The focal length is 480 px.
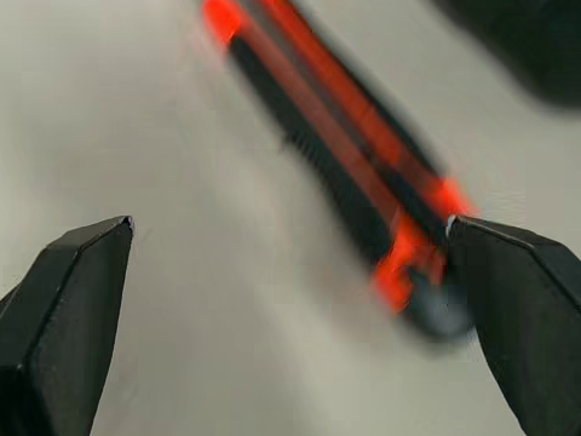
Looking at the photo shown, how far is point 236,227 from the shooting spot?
0.477ft

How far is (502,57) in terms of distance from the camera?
17.1 cm

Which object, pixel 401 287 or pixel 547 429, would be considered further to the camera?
pixel 401 287

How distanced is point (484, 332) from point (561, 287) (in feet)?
0.077

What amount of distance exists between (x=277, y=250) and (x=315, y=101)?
0.049m

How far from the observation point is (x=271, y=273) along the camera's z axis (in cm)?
14.4

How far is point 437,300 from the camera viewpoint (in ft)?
0.460

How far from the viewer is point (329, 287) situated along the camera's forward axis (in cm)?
14.5

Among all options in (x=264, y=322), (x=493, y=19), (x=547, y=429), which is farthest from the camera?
(x=493, y=19)

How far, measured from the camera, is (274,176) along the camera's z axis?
0.150 meters

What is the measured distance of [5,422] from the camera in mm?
58

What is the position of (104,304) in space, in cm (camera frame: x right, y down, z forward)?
(-3.3, 1.5, 8.2)

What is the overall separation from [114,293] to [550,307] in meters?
0.073

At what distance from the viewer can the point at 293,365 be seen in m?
0.138

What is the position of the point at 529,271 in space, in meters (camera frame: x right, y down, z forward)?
(0.037, 0.008, 0.078)

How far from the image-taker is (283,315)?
141 millimetres

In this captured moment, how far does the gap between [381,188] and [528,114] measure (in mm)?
64

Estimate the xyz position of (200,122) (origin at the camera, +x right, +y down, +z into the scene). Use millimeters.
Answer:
(-29, -30, 152)

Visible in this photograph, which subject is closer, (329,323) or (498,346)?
(498,346)

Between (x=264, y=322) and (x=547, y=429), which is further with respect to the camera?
(x=264, y=322)

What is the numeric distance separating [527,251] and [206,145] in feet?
0.327

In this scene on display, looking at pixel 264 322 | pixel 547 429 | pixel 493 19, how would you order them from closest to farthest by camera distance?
pixel 547 429 → pixel 264 322 → pixel 493 19
